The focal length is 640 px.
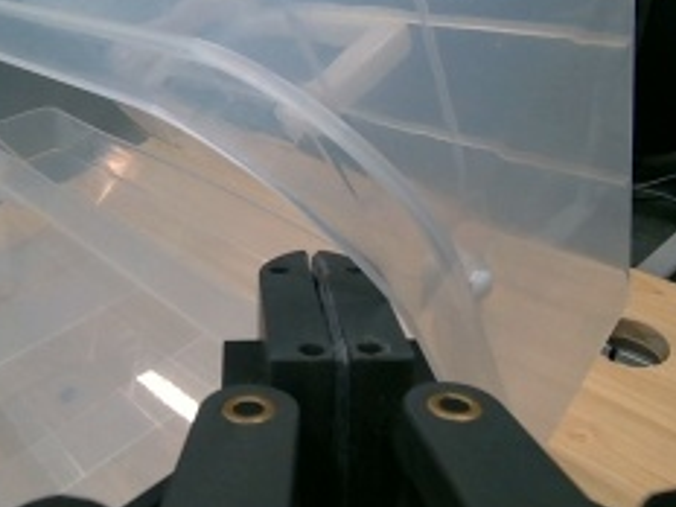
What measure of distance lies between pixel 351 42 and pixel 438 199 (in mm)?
26

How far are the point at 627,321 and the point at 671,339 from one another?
28 millimetres

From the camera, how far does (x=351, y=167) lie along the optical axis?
0.273ft

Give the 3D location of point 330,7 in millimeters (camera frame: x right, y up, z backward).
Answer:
(-1, 35, -90)

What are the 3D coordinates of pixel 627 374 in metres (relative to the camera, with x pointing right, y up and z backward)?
(0.178, -0.075, -0.418)

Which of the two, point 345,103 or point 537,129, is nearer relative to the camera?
point 345,103

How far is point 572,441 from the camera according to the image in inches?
14.72

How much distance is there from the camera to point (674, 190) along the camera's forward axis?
1.91 m

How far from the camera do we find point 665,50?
189.4 centimetres

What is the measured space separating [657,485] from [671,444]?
0.03 m

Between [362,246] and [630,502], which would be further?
[630,502]

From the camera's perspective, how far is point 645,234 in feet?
5.70

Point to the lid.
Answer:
[298, 85]

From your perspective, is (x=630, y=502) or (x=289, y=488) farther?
(x=630, y=502)

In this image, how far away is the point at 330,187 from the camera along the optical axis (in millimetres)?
85

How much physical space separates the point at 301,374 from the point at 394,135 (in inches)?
1.43

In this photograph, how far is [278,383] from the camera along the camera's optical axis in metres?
0.08

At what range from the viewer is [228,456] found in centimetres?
6.0
